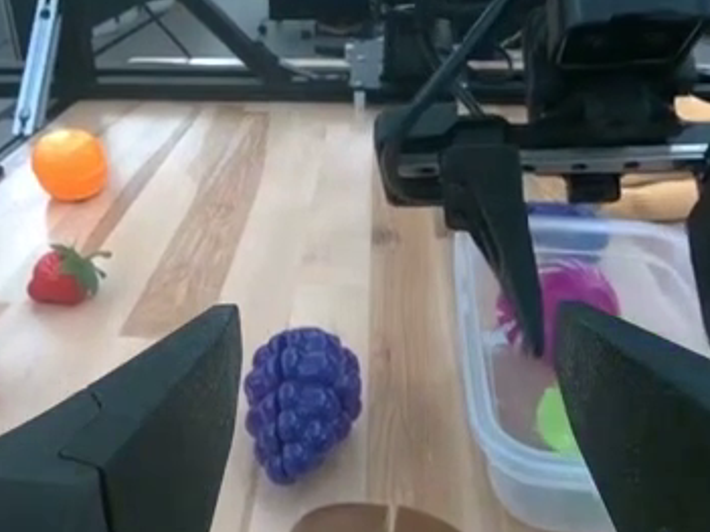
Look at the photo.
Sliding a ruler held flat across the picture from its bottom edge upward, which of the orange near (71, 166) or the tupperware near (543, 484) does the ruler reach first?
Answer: The tupperware.
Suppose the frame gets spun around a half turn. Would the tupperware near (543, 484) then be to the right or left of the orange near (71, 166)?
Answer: Left.
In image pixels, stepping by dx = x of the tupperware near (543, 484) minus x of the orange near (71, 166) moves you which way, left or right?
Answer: Right.
